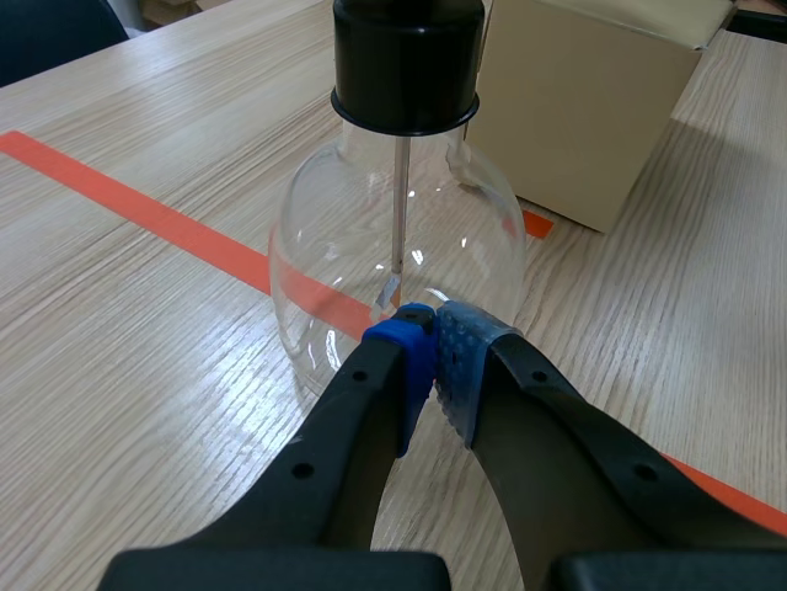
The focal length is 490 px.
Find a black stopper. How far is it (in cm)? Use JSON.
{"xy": [408, 54], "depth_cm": 10.6}
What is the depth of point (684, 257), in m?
0.26
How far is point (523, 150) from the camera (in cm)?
26.5
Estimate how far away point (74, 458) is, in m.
0.17
